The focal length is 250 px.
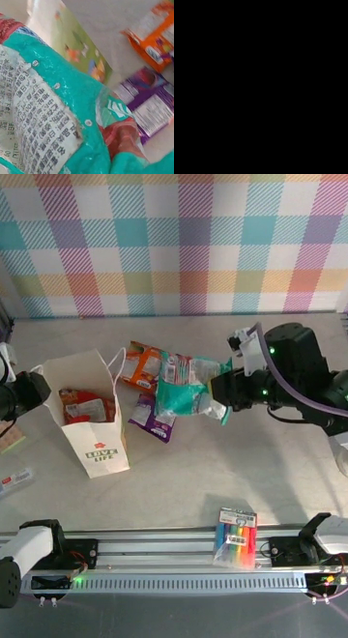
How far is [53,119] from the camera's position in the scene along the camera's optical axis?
63 millimetres

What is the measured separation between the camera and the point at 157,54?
1.637 feet

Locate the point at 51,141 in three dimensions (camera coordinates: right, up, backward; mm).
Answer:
(-9, -14, -61)

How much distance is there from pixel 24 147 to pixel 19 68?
0.079 feet

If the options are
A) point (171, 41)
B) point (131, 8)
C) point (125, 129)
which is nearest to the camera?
point (125, 129)

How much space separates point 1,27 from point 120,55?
485mm

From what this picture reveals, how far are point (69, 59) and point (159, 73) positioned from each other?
20.1 cm

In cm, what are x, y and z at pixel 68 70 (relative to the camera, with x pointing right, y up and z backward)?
(-0.5, 0.5, -7.3)

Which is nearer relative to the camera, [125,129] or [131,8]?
[125,129]

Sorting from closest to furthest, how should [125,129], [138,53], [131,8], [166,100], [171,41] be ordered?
[125,129] → [166,100] → [171,41] → [138,53] → [131,8]

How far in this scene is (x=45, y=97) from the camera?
0.067 metres

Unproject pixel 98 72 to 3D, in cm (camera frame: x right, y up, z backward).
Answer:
(2.3, 2.8, -48.7)

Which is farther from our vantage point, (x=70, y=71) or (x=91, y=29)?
(x=91, y=29)

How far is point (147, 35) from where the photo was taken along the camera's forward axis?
0.521 metres

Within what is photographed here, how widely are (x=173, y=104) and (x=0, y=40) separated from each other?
1.301 feet

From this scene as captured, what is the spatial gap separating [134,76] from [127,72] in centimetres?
5.6

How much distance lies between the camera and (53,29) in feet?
1.135

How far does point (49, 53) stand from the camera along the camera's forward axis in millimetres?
77

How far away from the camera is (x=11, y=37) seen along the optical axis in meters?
0.083

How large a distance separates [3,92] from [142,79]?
409 mm

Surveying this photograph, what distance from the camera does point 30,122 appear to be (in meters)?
0.068

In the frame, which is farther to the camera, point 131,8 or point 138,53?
point 131,8

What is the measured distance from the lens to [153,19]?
536 mm
